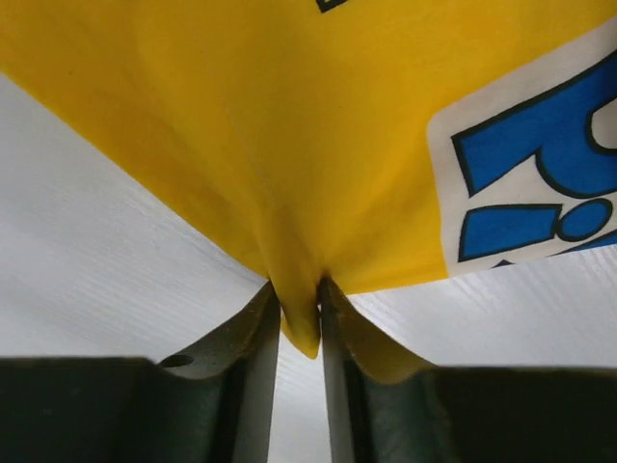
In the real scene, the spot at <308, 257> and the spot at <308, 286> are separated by 1.2 cm, point to point.
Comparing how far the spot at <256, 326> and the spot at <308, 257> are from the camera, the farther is the spot at <308, 257>.
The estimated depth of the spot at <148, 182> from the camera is 12.2 cm.
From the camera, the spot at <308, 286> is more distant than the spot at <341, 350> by 5.7 cm.
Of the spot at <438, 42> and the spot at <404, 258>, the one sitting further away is the spot at <404, 258>.
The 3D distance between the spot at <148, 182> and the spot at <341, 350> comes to 8.1 cm.
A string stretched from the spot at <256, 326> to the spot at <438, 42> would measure 9.1 cm.
